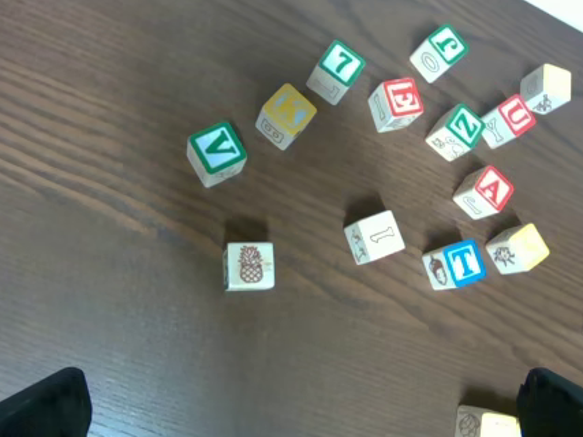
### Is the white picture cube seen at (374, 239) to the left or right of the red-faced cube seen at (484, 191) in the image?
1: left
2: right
1: left

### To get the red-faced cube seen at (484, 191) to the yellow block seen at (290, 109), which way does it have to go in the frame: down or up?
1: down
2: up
2: up

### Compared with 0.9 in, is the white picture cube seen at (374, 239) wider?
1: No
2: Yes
2: Yes

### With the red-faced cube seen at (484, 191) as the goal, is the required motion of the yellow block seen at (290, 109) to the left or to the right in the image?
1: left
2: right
2: right

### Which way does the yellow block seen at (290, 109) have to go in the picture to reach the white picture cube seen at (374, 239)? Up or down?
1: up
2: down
2: down

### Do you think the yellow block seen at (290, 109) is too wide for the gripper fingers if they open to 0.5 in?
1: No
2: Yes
2: Yes

